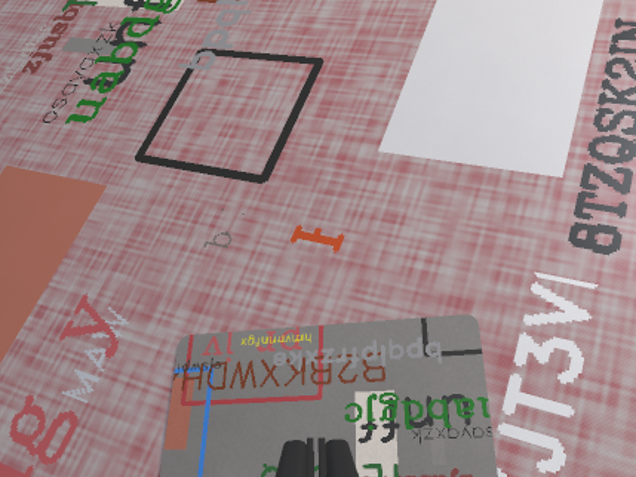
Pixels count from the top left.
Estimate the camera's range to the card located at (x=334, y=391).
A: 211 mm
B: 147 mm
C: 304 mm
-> B
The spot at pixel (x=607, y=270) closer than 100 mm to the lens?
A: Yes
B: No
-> B
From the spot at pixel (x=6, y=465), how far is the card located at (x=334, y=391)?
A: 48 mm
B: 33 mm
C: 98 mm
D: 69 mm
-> C
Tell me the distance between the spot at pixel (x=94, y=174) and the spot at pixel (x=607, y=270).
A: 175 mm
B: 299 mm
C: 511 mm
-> A
